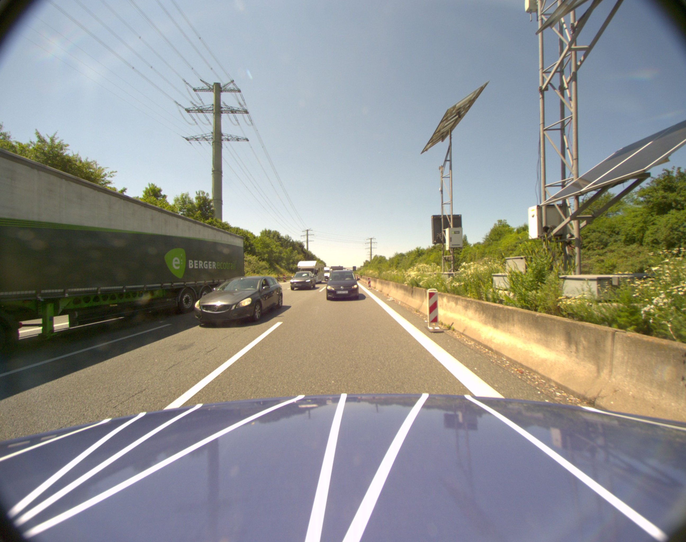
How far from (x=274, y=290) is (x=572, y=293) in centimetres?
872

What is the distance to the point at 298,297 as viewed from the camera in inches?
625

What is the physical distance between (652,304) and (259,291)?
8.53 m

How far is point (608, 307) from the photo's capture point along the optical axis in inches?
113

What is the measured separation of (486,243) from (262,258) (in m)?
49.3

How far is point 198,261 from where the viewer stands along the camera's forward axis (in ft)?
34.1

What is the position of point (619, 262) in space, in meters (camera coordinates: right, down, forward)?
(24.75, -1.00, 21.63)

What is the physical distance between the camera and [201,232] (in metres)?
10.8

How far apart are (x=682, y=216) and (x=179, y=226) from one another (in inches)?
1388

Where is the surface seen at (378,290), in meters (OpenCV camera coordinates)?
(2.67, 1.27, 18.64)

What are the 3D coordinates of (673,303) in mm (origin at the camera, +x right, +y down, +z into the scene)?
(3301, 297, 2415)

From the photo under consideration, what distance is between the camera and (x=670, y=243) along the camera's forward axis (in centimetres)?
1960

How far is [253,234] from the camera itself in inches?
2479

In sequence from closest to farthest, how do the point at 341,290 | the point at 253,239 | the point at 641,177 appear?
the point at 641,177 < the point at 341,290 < the point at 253,239

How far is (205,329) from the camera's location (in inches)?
283

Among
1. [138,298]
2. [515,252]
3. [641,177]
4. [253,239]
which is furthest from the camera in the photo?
[253,239]

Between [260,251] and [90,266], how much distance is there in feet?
168

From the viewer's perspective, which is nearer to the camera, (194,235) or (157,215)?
(157,215)

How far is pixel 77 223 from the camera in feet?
18.8

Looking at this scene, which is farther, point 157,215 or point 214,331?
point 157,215

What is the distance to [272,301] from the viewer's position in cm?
919

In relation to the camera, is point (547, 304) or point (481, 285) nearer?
point (547, 304)

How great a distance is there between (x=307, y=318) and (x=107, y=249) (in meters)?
5.94
